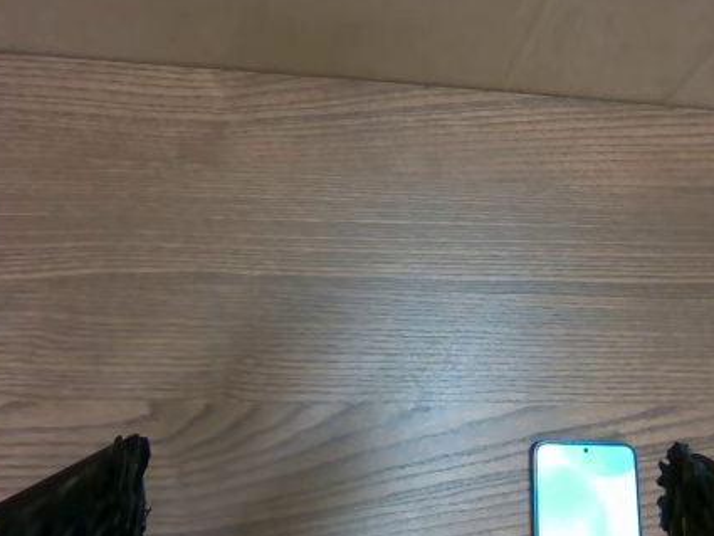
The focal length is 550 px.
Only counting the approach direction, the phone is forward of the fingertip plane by 20.9 centimetres.
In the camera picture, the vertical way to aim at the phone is down.
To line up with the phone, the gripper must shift right.
